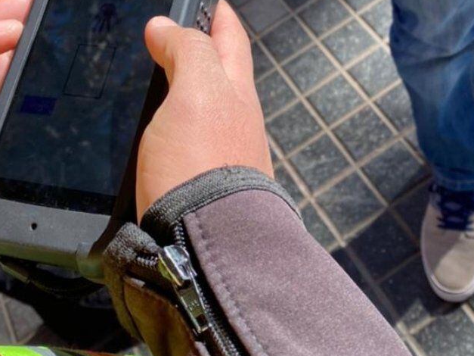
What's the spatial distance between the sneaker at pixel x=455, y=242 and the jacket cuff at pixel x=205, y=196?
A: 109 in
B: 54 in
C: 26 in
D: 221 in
C

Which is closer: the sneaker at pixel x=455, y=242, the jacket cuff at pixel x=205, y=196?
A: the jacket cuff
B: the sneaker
A

